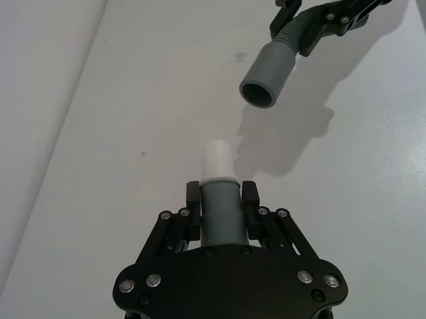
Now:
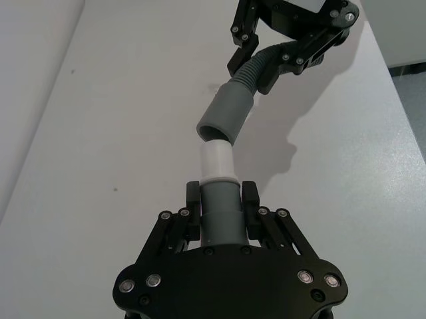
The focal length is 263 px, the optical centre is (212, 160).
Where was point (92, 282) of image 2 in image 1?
[124, 226]
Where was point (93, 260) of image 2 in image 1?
[125, 208]
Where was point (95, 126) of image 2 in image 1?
[129, 88]
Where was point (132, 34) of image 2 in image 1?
[167, 0]
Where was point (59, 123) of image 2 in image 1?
[97, 85]
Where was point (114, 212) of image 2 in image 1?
[145, 167]
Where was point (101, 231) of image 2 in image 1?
[133, 183]
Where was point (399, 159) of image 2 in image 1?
out of view
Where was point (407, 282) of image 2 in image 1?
out of view
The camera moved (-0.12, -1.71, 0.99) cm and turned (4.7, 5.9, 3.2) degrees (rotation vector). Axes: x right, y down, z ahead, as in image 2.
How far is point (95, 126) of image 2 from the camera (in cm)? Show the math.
Same point in image 1: (129, 88)
Lens distortion: small
With the camera's turn undone = (129, 88) rotated by (-4.7, -5.9, -3.2) degrees = (97, 114)
Parallax in y = 114 - 126 = -12 px
Pixels from centre = 114 - 160 = -46 px
Depth = (focal length × move down - pixels from centre × move ahead) / parallax = (263 × (-1.71) - (-46) × 0.99) / (-12) = (-449.73 - (-45.54)) / (-12) = -404.19 / (-12) = 33.7 cm
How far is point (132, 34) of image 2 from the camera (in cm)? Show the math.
Same point in image 1: (167, 0)
Lens distortion: small
With the camera's turn undone = (167, 0) rotated by (-4.7, -5.9, -3.2) degrees = (133, 28)
Parallax in y = 28 - 34 = -6 px, too small to triangulate
Depth ≈ 45.0 cm
